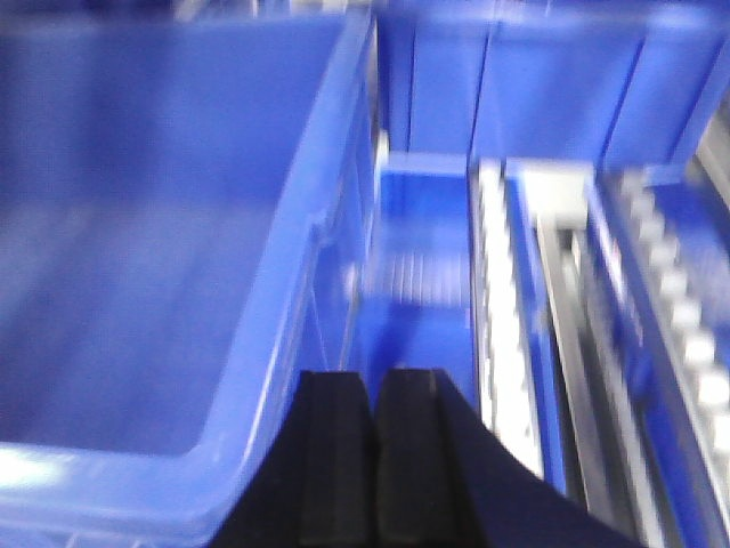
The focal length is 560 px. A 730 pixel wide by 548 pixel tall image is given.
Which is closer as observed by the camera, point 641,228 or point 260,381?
point 260,381

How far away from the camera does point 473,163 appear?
61.7 cm

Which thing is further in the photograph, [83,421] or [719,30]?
[719,30]

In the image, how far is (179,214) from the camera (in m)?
0.502

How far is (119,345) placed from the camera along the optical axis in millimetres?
414

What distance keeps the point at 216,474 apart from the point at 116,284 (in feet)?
1.094

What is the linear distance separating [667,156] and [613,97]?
0.331 feet

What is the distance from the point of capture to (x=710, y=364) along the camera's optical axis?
1.383 ft

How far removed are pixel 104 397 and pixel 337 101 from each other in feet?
0.829

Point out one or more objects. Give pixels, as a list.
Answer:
- smaller blue crate (422, 252)

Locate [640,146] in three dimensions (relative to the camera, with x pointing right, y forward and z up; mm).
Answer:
(285, 581, 113)

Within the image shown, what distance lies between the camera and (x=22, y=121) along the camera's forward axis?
1.608ft

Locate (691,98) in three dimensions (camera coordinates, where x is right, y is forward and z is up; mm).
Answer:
(310, 534, 149)

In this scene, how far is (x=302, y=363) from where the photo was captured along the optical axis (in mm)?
231

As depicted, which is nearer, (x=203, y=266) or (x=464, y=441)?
(x=464, y=441)

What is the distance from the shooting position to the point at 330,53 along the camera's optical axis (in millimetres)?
417

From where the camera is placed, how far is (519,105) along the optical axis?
1.805 ft
